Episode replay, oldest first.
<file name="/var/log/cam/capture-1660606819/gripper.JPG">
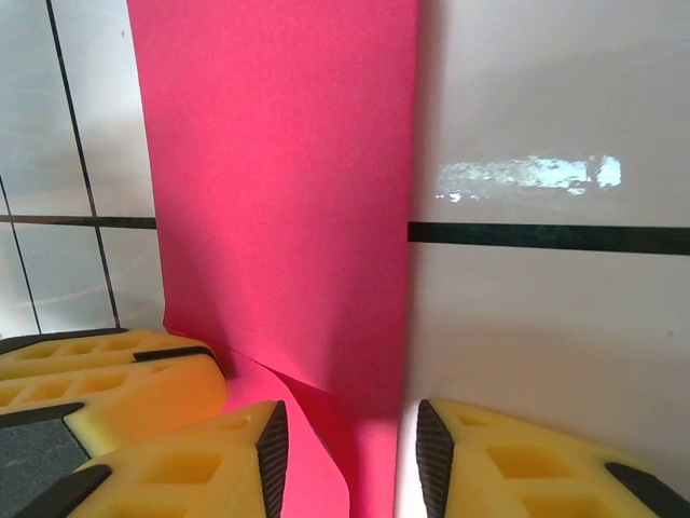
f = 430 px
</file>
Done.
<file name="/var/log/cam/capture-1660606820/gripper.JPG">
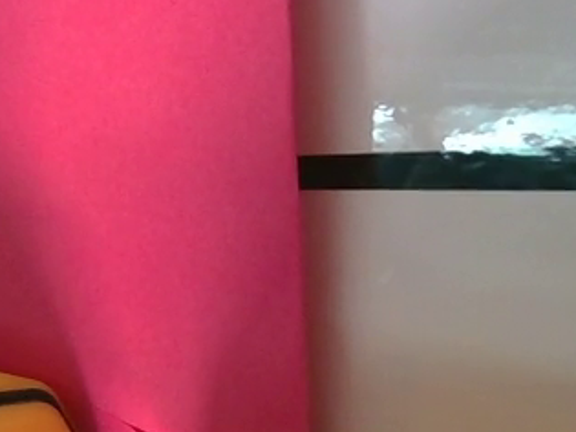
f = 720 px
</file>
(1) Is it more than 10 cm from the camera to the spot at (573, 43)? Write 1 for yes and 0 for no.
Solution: 0
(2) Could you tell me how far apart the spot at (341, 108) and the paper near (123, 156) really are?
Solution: 3.6 cm.
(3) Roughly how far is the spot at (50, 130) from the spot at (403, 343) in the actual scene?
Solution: 6.4 cm.
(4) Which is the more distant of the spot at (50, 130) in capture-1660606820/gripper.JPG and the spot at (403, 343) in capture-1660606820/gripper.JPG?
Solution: The spot at (50, 130) in capture-1660606820/gripper.JPG.
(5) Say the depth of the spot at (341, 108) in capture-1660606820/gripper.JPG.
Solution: 8.1 cm.
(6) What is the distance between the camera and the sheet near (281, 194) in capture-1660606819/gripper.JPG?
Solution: 10.1 cm.
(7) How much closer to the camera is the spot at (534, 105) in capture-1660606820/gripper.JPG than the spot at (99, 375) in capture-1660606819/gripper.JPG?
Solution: 4.2 cm.
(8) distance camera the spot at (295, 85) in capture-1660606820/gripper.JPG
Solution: 8.4 cm.
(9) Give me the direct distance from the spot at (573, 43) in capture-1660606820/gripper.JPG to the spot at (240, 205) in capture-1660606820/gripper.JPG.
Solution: 4.2 cm.
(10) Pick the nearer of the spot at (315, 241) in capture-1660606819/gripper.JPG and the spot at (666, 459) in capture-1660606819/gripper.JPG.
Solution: The spot at (666, 459) in capture-1660606819/gripper.JPG.
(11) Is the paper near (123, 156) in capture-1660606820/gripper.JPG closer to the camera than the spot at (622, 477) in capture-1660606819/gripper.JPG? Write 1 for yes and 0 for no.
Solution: 0
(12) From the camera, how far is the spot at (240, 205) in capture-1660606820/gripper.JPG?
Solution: 9.1 cm.
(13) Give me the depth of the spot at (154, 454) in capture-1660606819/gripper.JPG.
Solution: 6.7 cm.
